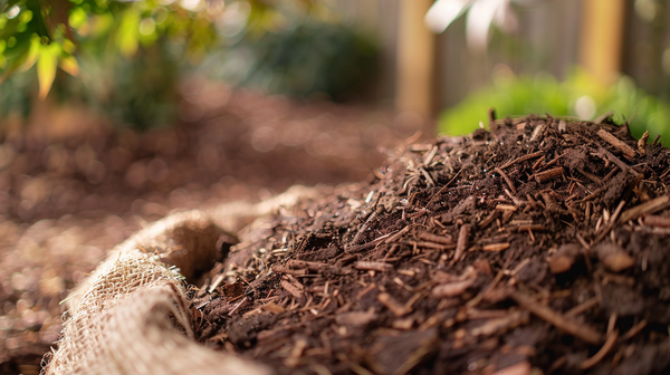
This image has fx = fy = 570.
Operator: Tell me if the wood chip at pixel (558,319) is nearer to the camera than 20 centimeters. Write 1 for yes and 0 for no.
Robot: 0
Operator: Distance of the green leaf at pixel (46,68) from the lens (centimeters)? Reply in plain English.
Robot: The image puts the green leaf at pixel (46,68) at a depth of 52.9 centimeters.
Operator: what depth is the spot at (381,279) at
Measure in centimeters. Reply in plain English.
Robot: Measured from the camera, the spot at (381,279) is 37.9 centimeters away.
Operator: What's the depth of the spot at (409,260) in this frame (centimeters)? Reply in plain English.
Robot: The camera sees the spot at (409,260) at a depth of 38.9 centimeters.
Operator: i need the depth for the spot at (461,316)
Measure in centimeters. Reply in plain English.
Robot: The spot at (461,316) has a depth from the camera of 34.4 centimeters.
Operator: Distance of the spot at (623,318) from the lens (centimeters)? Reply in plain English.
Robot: The camera depth at the spot at (623,318) is 34.0 centimeters.
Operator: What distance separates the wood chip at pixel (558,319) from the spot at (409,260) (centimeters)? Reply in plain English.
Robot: The distance of the wood chip at pixel (558,319) from the spot at (409,260) is about 10.1 centimeters.
